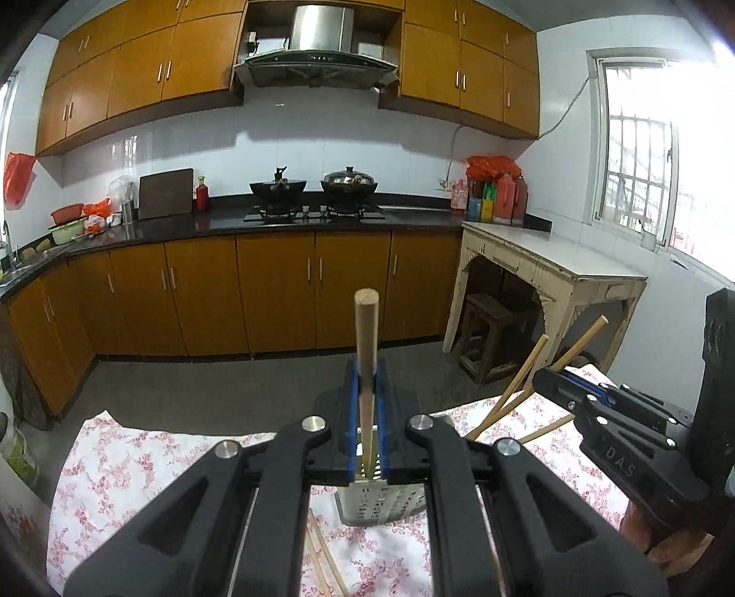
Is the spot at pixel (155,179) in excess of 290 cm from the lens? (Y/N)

N.

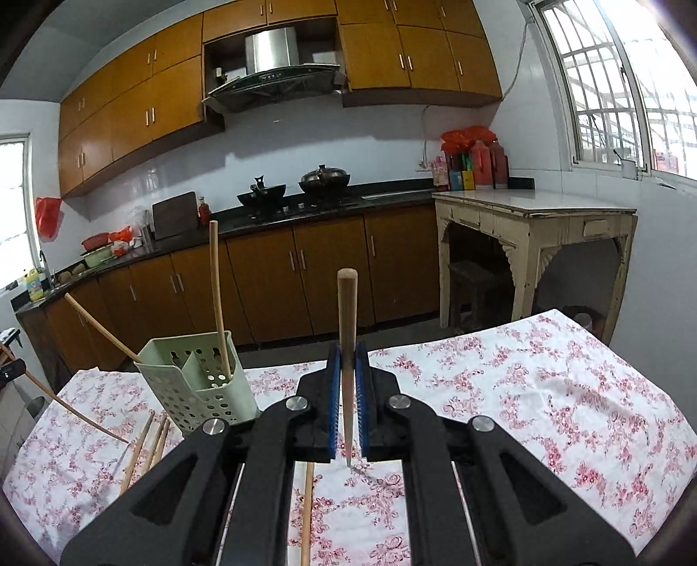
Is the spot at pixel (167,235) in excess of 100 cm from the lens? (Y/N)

Y.

